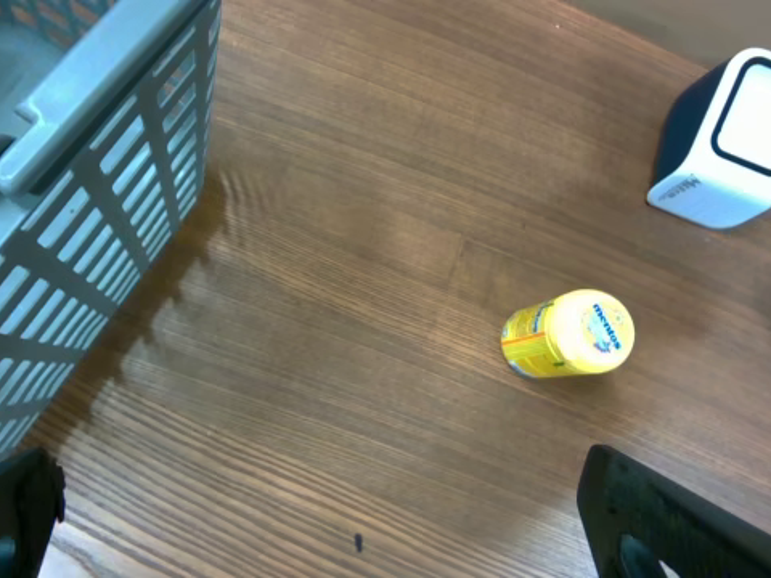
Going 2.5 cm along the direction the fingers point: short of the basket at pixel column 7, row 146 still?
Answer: Yes
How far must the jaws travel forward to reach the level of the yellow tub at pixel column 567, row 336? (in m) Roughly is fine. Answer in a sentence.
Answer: To be level with the yellow tub at pixel column 567, row 336, the gripper must still advance 0.22 m.
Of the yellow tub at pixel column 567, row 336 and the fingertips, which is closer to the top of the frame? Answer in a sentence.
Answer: The yellow tub at pixel column 567, row 336 is closer to the top edge than the fingertips.
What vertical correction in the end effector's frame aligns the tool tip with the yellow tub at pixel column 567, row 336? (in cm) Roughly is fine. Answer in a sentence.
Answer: The up/down move of the end effector in its own frame that lines it up with the yellow tub at pixel column 567, row 336 is 11 cm down.
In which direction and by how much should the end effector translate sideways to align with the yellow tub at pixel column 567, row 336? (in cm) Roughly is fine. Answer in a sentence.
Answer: The side offset from the fingertips to the yellow tub at pixel column 567, row 336 works out to 16 cm right.
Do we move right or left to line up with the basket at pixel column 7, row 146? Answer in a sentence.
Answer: The lateral correction needed for the basket at pixel column 7, row 146 is to the left.
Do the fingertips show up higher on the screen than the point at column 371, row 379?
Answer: No.
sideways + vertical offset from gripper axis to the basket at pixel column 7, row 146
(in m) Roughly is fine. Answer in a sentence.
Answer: The in-plane displacement from the gripper axis to the basket at pixel column 7, row 146 amounts to 0.08 m left and 0.05 m up.
